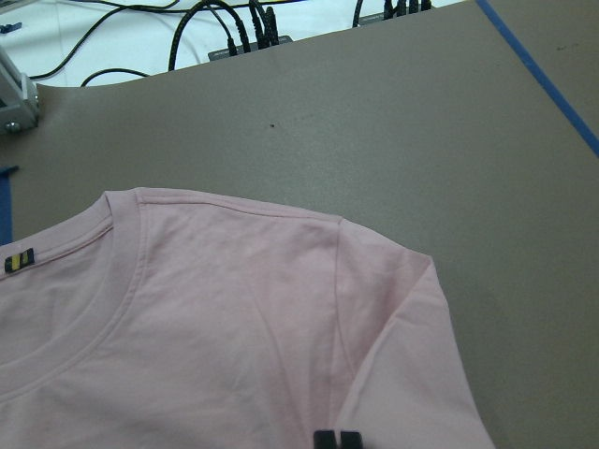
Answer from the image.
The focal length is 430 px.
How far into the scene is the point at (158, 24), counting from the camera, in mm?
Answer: 512 mm
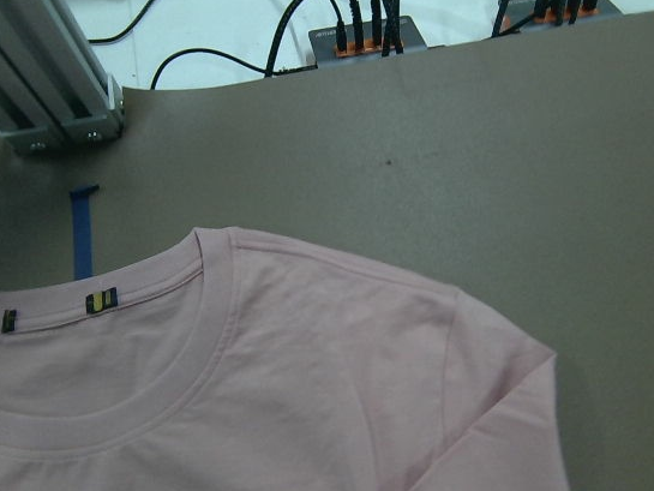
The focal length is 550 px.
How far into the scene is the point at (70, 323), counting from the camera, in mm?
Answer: 307 mm
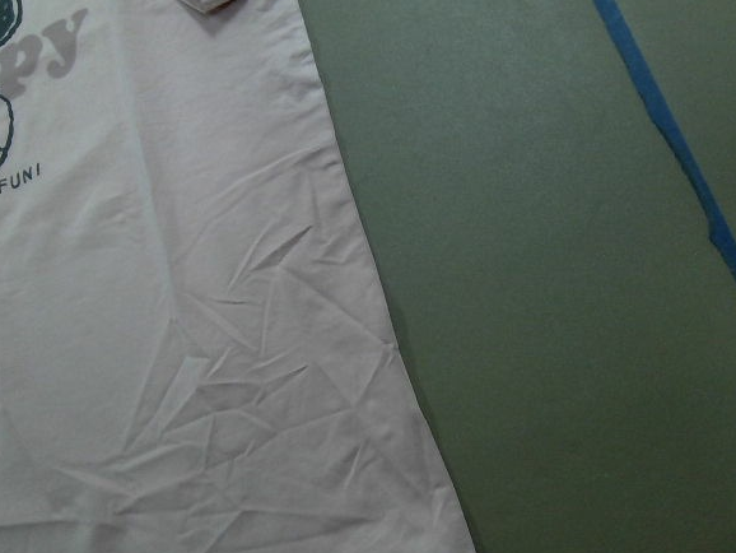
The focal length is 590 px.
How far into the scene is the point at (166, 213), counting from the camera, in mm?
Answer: 346 mm
